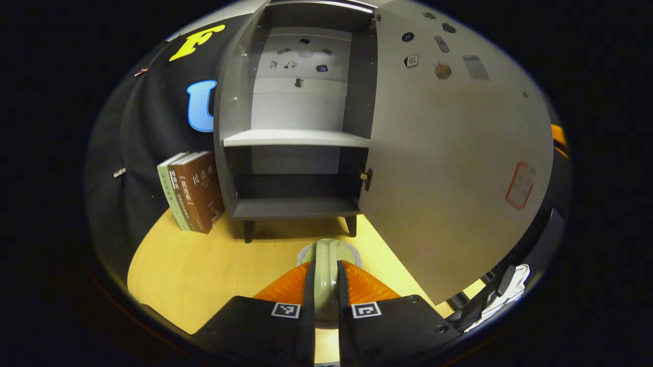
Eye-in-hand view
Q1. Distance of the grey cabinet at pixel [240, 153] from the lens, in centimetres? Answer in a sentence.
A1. Along the camera's viewing axis, the grey cabinet at pixel [240, 153] is 42.7cm out.

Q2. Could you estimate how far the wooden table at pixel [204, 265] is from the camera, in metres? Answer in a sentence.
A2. The wooden table at pixel [204, 265] has a depth from the camera of 0.306m.

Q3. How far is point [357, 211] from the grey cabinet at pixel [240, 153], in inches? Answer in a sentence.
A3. A string stretched from point [357, 211] to the grey cabinet at pixel [240, 153] would measure 15.1in.

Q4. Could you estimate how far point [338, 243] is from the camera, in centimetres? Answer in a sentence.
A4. From the lens, point [338, 243] is about 16.4cm away.

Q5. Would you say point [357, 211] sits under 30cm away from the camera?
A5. no

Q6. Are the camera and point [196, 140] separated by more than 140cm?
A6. no

